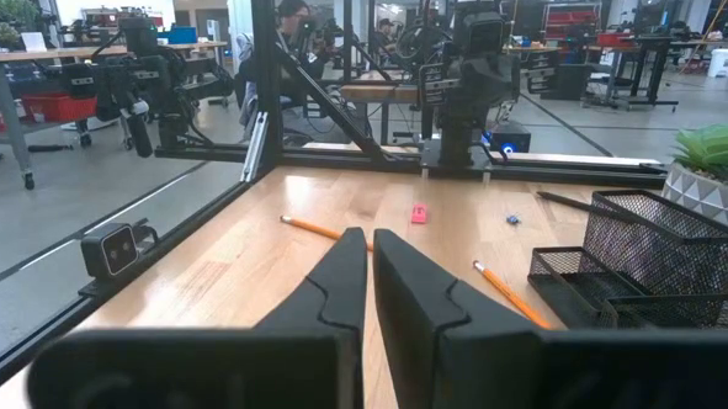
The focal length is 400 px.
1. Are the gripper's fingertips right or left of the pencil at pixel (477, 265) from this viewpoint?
Left
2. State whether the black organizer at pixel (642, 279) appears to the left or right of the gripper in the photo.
Right
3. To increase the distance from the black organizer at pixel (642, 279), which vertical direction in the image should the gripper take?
Up
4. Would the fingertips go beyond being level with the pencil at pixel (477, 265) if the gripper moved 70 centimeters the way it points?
Yes
